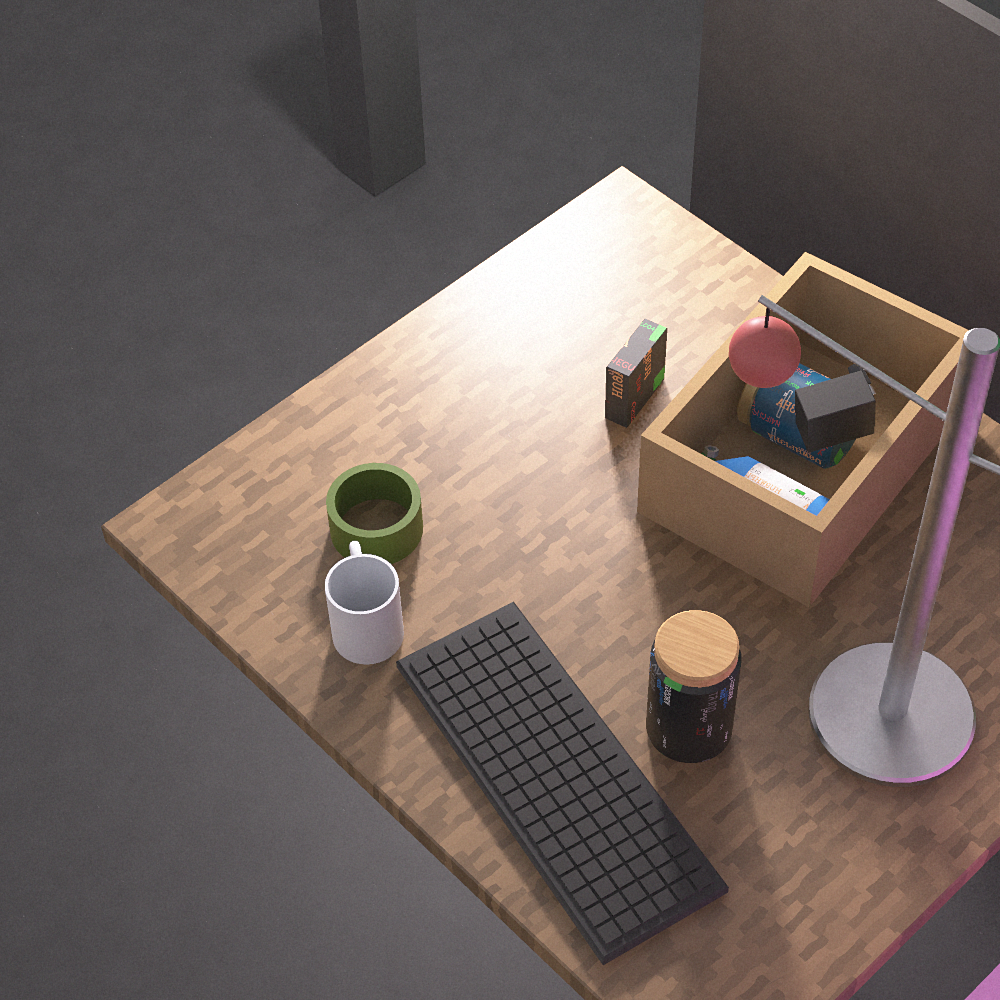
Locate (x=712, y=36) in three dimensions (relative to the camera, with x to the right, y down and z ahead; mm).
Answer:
(241, -526, 2328)

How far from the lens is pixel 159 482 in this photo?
3.110 meters

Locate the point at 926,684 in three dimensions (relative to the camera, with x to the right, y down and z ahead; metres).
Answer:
(0.396, 0.171, 1.902)

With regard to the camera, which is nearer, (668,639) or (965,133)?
(668,639)

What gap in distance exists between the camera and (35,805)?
2771 millimetres

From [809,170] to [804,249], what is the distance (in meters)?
0.121

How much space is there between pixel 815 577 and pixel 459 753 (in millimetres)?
377

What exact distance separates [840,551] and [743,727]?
206 millimetres

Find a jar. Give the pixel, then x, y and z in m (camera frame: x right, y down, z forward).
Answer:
(693, 686), at (0.167, 0.161, 1.770)

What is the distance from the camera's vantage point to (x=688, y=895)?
177.1 centimetres

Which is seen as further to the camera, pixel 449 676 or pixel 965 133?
pixel 965 133

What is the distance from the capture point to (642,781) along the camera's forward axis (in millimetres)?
1845

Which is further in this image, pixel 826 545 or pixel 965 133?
pixel 965 133

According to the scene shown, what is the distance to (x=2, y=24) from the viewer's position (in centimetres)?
378.5

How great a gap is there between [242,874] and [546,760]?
3.151ft

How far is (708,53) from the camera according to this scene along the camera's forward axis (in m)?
2.351

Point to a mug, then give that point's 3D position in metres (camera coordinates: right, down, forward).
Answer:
[364,593], at (-0.130, 0.090, 1.967)

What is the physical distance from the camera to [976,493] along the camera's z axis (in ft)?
6.744

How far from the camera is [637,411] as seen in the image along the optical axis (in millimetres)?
2124
